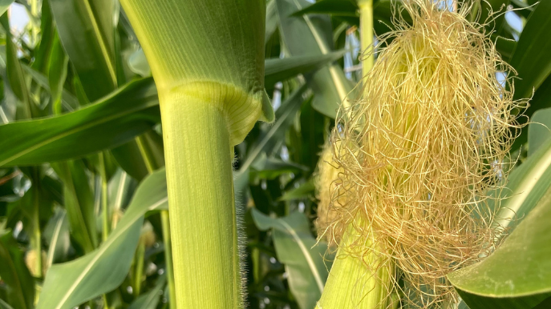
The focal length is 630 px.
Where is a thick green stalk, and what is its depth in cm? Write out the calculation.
Position in the image: (366, 38)
Edges: (366, 3), (366, 76)
Size in pixels = 76 - 3 = 73 px
Real size: about 10.0 cm
Depth = focal length * real size / size in pixels = 630 * 10.0 / 73 = 86.3 cm
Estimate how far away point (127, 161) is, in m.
0.99
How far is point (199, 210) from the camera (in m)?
0.48
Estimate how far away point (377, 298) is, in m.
0.54
